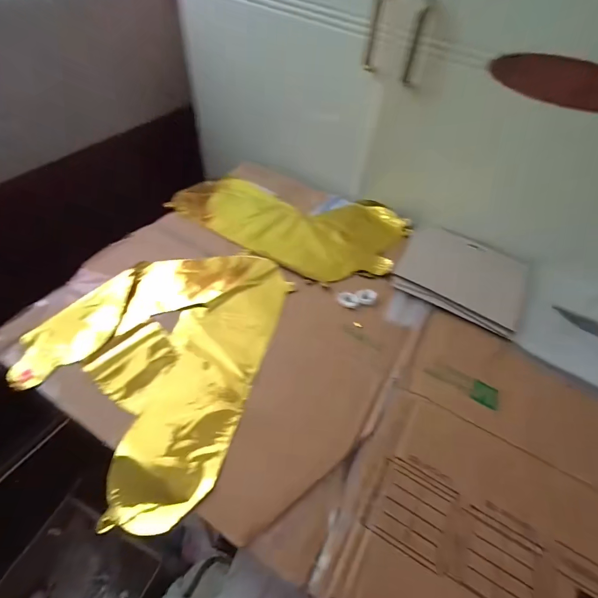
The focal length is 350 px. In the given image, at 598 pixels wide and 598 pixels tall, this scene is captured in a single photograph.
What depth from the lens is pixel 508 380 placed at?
1.555 ft

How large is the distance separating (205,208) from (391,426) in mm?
482

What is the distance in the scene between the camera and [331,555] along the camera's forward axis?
34.0cm

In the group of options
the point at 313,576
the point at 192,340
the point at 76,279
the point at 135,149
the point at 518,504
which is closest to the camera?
the point at 313,576

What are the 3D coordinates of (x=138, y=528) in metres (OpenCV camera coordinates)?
(-0.156, 0.222, 0.337)

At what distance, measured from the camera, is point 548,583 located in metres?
0.335

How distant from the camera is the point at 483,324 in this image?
519mm

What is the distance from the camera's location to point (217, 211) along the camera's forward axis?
64.1cm

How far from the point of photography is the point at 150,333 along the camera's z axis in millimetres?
465

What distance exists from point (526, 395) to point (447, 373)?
0.353 feet

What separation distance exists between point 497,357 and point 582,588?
0.832ft

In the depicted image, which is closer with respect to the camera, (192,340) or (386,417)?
(386,417)

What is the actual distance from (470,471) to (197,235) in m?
0.520

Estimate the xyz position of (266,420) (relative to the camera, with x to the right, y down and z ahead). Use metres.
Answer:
(-0.039, 0.144, 0.412)

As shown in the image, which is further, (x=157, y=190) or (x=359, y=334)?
(x=157, y=190)

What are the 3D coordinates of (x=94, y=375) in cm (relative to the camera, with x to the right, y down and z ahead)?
(-24.8, 9.3, 42.2)

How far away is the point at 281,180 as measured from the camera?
72.4 centimetres

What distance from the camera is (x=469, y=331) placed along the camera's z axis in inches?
20.24

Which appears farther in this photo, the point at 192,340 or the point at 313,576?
the point at 192,340

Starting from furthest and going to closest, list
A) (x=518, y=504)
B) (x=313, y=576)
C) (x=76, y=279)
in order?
(x=76, y=279), (x=518, y=504), (x=313, y=576)

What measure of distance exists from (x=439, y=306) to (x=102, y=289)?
497 mm

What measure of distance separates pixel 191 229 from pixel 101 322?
8.77 inches

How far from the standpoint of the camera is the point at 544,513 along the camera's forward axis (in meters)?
0.364
